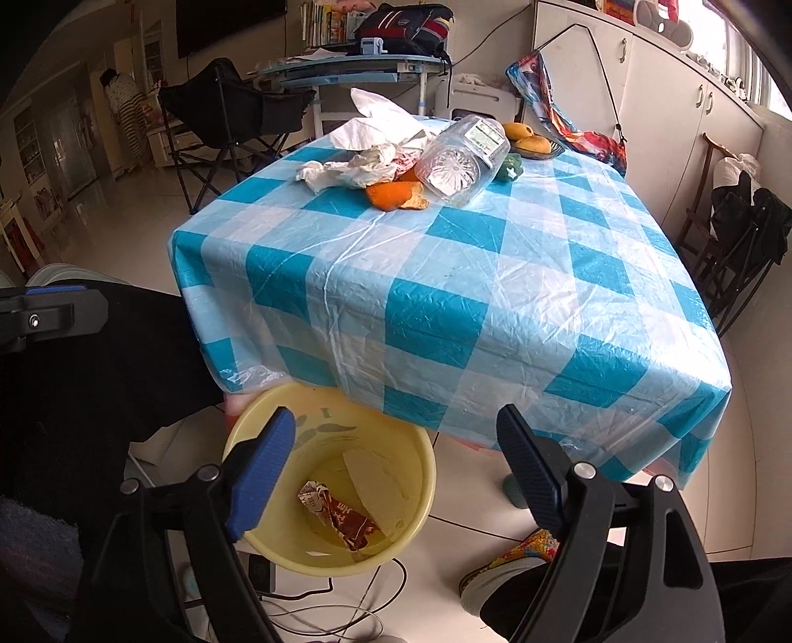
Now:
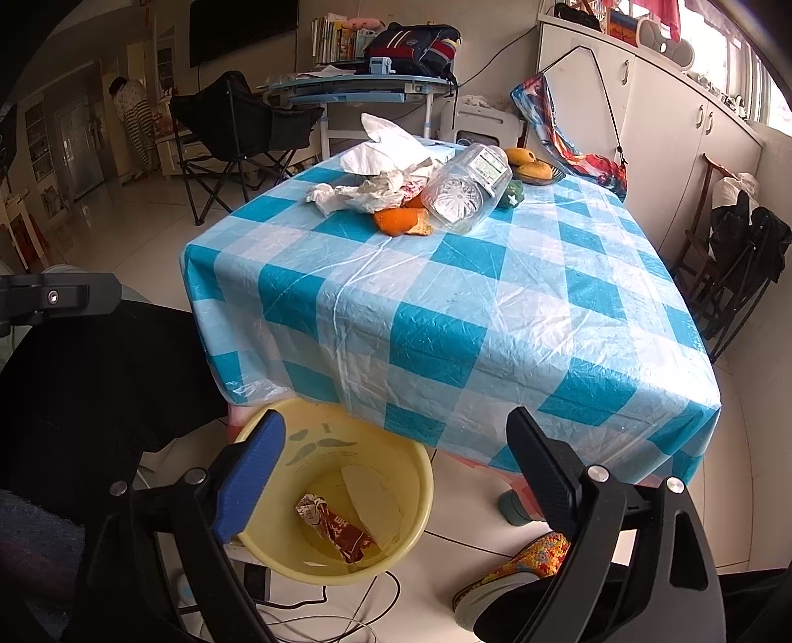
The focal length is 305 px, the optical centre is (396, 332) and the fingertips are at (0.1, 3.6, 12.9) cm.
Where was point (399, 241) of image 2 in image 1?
[393, 215]
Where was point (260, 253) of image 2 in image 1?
[247, 235]
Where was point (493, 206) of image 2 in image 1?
[491, 178]
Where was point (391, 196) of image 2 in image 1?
[383, 169]
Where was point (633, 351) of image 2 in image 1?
[643, 328]
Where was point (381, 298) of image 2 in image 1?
[374, 274]
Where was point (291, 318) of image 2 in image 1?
[281, 300]
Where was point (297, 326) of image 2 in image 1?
[287, 308]
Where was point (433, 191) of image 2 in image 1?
[428, 164]
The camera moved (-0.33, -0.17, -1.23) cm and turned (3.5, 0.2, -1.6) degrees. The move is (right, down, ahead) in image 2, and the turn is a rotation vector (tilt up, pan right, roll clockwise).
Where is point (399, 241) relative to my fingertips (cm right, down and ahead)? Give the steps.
In image 1: (393, 215)
Lens distortion: small
Without the rotation = (393, 215) rotated by (-3.5, -0.2, 1.6) degrees = (395, 236)
Parallax in y = 236 - 241 = -5 px, too small to triangulate
Depth by eye ≈ 24.3 cm
Right of the camera ≈ 0.3 cm
Down from the camera ≈ -7.5 cm
Offset = (right, down, depth) - fingertips = (0.3, -7.5, 24.3) - (0.1, 3.6, 12.9) = (0.2, -11.1, 11.4) cm
Is that point where the fingertips would close? no
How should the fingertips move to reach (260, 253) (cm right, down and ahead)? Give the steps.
In image 1: (247, 235)
Lens distortion: too large to triangulate
Depth by eye ≈ 22.0 cm
Right of the camera ≈ -10.8 cm
Down from the camera ≈ -6.2 cm
Offset = (right, down, depth) - fingertips = (-10.8, -6.2, 22.0) - (0.1, 3.6, 12.9) = (-10.9, -9.8, 9.1) cm
Is that point where the fingertips would close? no
